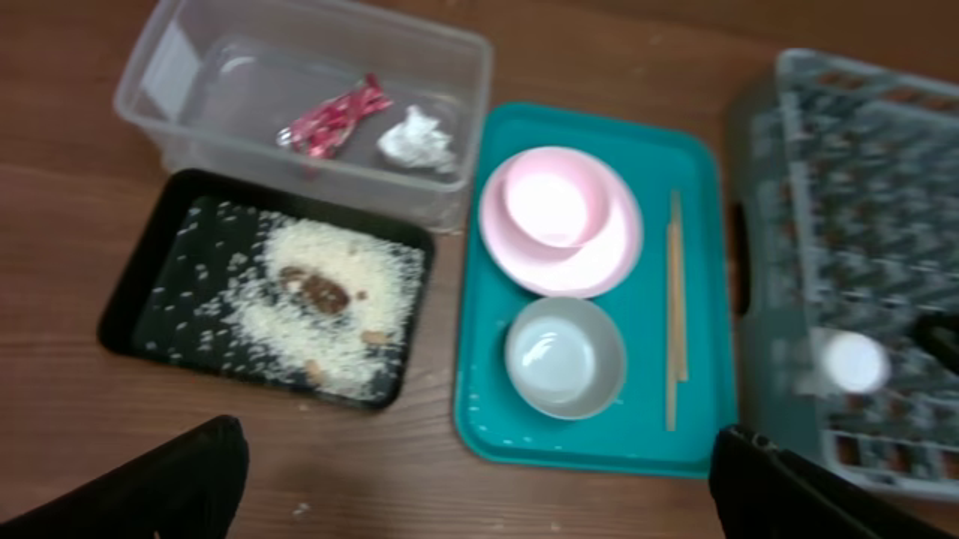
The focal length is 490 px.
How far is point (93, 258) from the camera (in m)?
0.469
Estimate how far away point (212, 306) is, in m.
0.472
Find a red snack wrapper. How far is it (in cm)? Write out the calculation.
Position in the image: (318, 134)
Edge pixels: (322, 104), (346, 140)
Size in pixels = sqrt((346 - 322)^2 + (140 - 104)^2) = 43 px
True size ≈ 4.6 cm
Distance = focal length * true size / size in pixels = 490 * 4.6 / 43 = 52.4 cm
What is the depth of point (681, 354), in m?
0.543
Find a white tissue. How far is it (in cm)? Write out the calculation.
Position in the image: (414, 142)
Edge pixels: (397, 125), (445, 171)
Size in pixels = sqrt((445 - 397)^2 + (171 - 125)^2) = 66 px
True size ≈ 7.0 cm
Distance = focal length * true size / size in pixels = 490 * 7.0 / 66 = 52.0 cm
